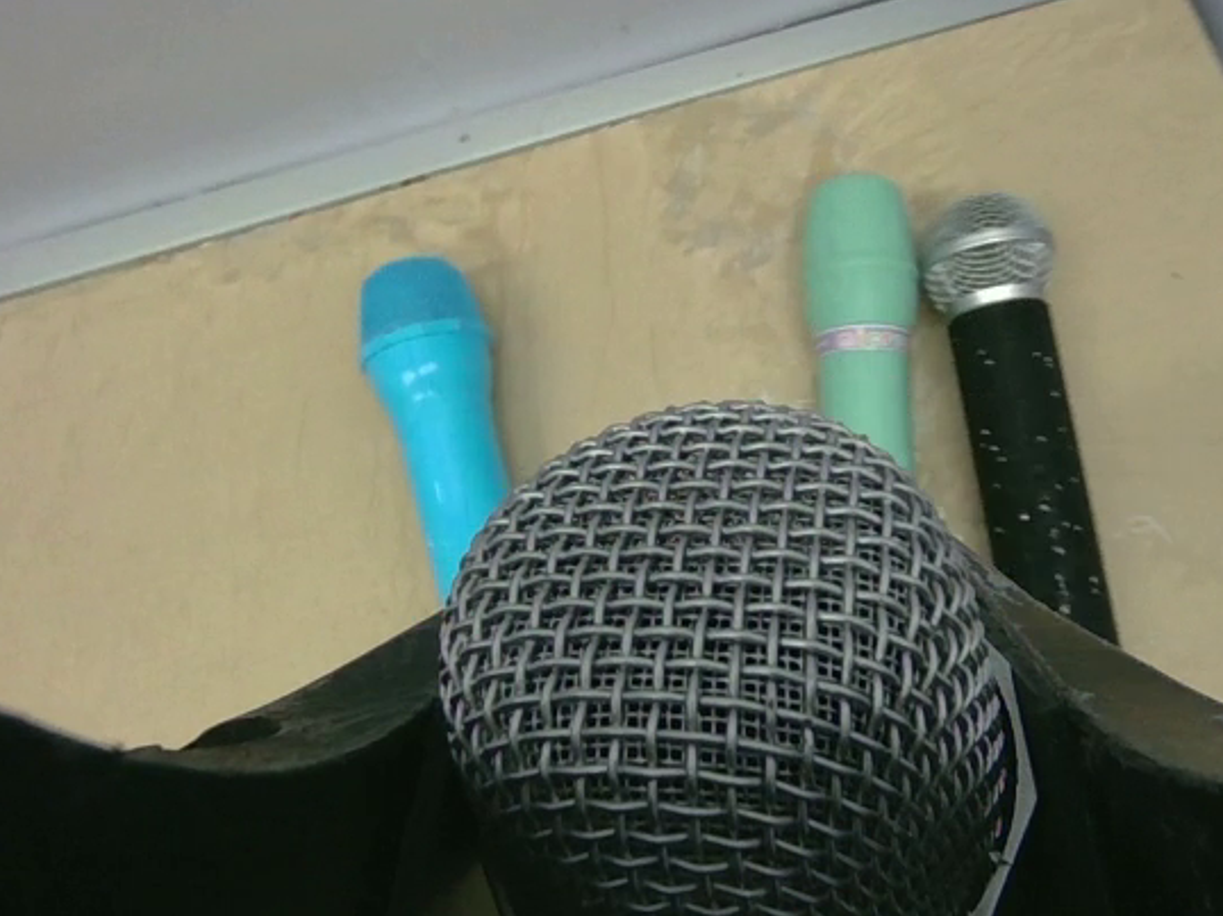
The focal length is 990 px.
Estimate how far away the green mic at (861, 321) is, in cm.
36.8
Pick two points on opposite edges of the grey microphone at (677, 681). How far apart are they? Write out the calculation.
True size ≈ 4.8 cm
Edge pixels: (442, 681), (1008, 681)
Size in pixels = 1008 − 442 = 566 px
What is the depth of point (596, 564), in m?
0.079
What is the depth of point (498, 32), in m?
0.395
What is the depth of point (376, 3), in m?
0.359
